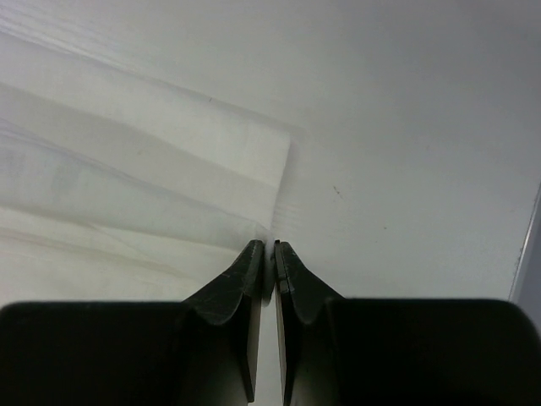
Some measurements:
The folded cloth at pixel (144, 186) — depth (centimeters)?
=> 17.2 cm
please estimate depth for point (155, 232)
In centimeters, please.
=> 17.7 cm
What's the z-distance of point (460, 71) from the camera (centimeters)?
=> 24.8 cm
